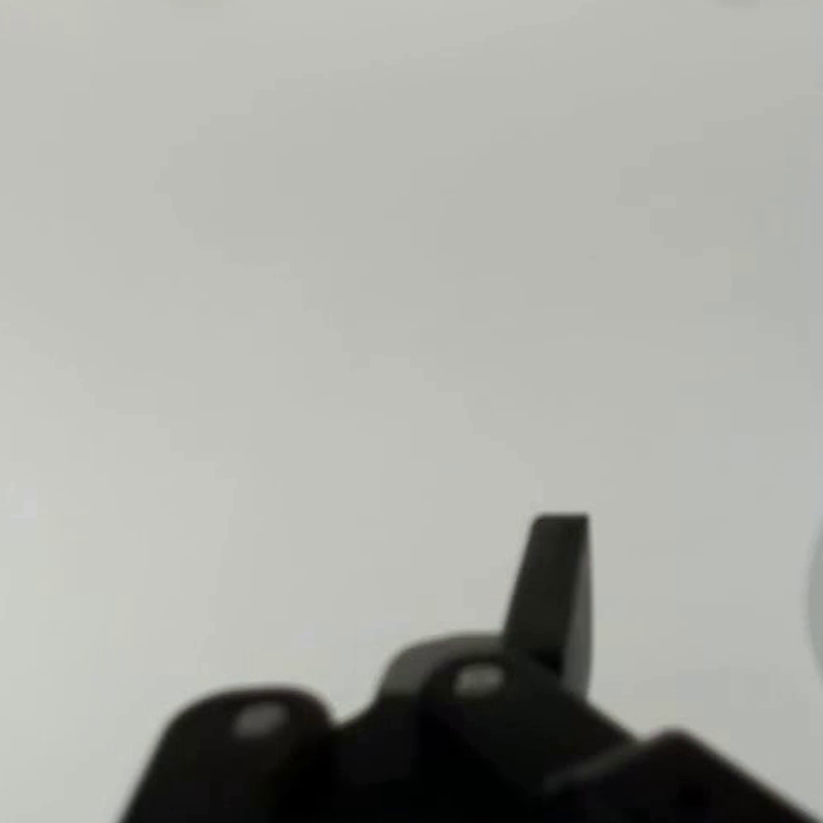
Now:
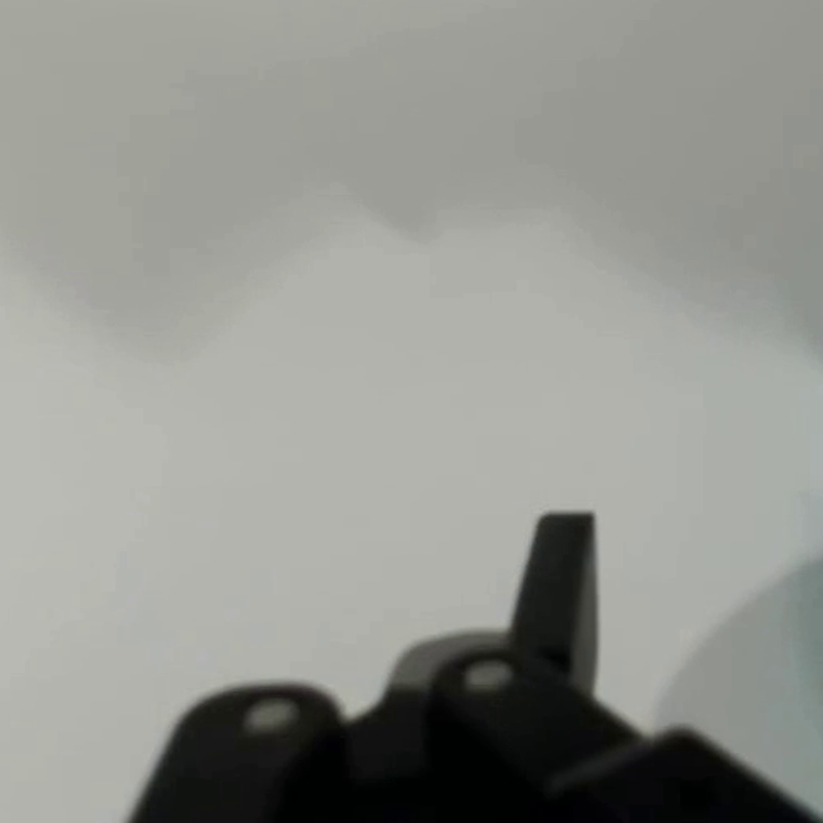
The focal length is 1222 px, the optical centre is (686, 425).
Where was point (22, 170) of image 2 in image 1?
[359, 204]
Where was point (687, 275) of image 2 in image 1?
[808, 232]
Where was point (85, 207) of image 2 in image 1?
[401, 224]
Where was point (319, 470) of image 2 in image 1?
[567, 387]
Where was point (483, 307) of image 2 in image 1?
[670, 267]
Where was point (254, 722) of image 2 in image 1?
on the gripper
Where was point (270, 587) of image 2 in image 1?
[541, 470]
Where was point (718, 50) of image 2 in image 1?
[816, 77]
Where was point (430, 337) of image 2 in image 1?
[635, 290]
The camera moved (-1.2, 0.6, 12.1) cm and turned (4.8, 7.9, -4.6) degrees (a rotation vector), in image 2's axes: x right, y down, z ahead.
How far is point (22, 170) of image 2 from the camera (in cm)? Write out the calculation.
Same point in image 1: (359, 204)
Lens distortion: small
Without the rotation = (359, 204) rotated by (-4.8, -7.9, 4.6) degrees = (192, 267)
Shift in x = 192 - 22 = 170 px
Pixels from centre = 192 - 686 = -494 px
Depth = (focal length × move right - pixels from centre × move ahead) / shift = (1222 × (-1.2) - (-494) × 12.1) / 170 = (-1466.4 - (-5977.4)) / 170 = 4511 / 170 = 26.5 cm
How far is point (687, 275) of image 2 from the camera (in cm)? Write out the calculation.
Same point in image 1: (808, 232)
Lens distortion: small
Without the rotation = (808, 232) rotated by (-4.8, -7.9, 4.6) degrees = (650, 340)
Shift in y = 340 - 275 = 65 px
Pixels from centre = 340 - 425 = -85 px
Depth = (focal length × move down - pixels from centre × move ahead) / shift = (1222 × 0.6 - (-85) × 12.1) / 65 = (733.2 - (-1028.5)) / 65 = 1761.7 / 65 = 27.1 cm
